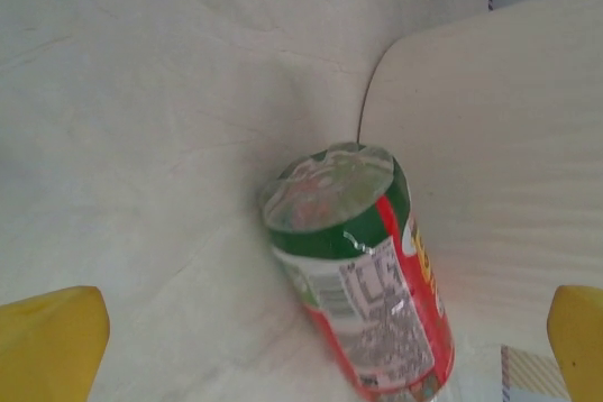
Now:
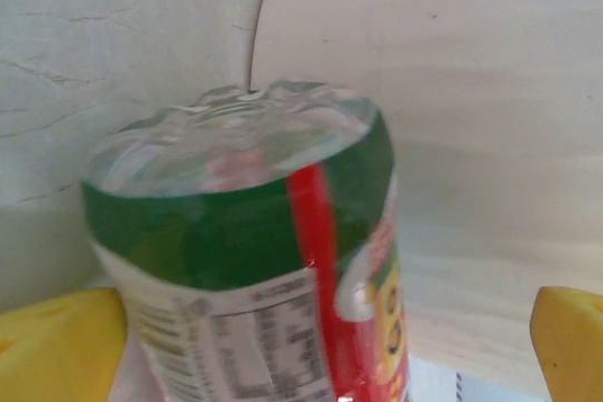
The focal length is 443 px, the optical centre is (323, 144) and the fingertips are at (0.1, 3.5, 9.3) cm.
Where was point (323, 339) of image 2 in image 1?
[400, 266]
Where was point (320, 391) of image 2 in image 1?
[403, 290]
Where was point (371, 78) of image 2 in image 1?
[427, 147]
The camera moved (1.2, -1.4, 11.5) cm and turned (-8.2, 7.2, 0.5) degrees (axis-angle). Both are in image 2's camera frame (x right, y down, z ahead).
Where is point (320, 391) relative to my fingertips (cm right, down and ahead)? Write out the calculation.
Same point in image 1: (403, 290)
Lens distortion: small
Without the rotation = (403, 290) rotated by (8.2, -7.2, -0.5) degrees = (346, 220)
Shift in y = 220 - 391 = -171 px
Pixels from centre = 220 - 144 = 76 px
Depth = (focal length · move down - pixels from centre · move ahead) / shift = (443 · (-1.4) - 76 · 11.5) / (-171) = (-620.2 - 874) / (-171) = -1494.2 / (-171) = 8.7 cm
Right of the camera = (x - centre x) · depth / focal length = (320 - 323) · 8.7 / 443 = -0.1 cm
Down from the camera = (y - centre y) · depth / focal length = (391 - 144) · 8.7 / 443 = 4.9 cm
From the fingertips = (right, down, depth) - fingertips = (-0.1, 4.9, 8.7) - (0.1, 3.5, 9.3) = (-0.2, 1.4, -0.6) cm
Would the fingertips close on that exact spot? maybe
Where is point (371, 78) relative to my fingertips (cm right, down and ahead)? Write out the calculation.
Same point in image 1: (427, 147)
Lens distortion: small
Without the rotation = (427, 147) rotated by (8.2, -7.2, -0.5) degrees = (370, 83)
Shift in y = 83 - 78 = 5 px, too small to triangulate
Depth by eye ≈ 12.4 cm
Right of the camera = (x - centre x) · depth / focal length = (371 - 323) · 12.4 / 443 = 1.3 cm
Down from the camera = (y - centre y) · depth / focal length = (78 - 144) · 12.4 / 443 = -1.8 cm
From the fingertips = (right, down, depth) - fingertips = (1.3, -1.8, 12.4) - (0.1, 3.5, 9.3) = (1.2, -5.3, 3.1) cm
Would the fingertips close on that exact spot? no
